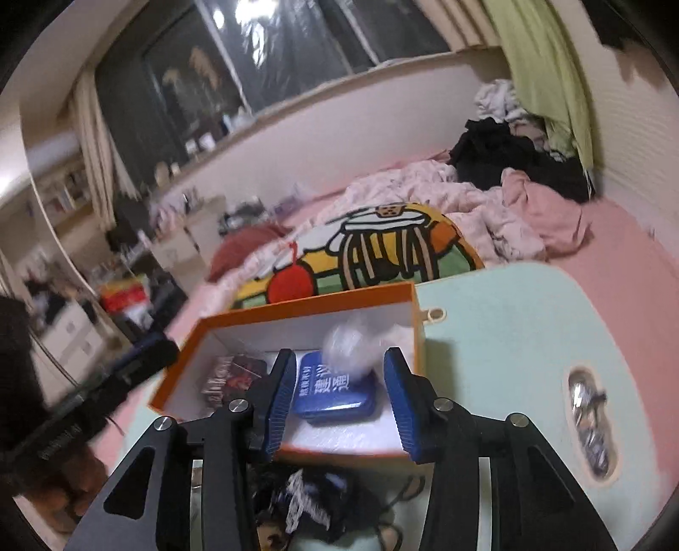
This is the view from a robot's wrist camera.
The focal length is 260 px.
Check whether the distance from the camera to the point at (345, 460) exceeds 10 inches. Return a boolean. False
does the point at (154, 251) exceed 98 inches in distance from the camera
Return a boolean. False
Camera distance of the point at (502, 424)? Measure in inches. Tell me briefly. Maybe 2.5 inches.
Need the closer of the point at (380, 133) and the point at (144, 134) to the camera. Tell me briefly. The point at (380, 133), by the look of it.
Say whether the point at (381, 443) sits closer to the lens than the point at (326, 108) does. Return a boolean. True
